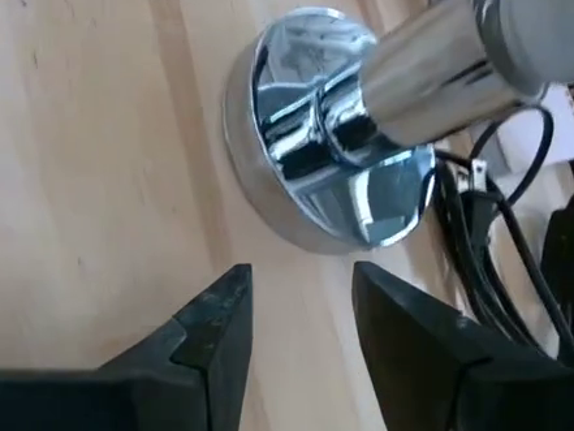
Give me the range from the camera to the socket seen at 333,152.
That's 14.6 cm.
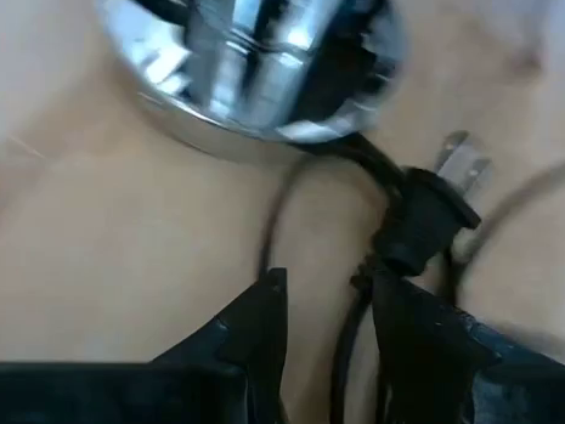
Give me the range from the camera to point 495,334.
That's 6.7 cm.
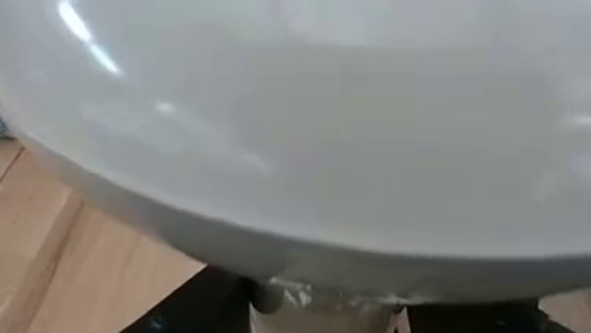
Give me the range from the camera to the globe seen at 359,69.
That's 5.7 cm.
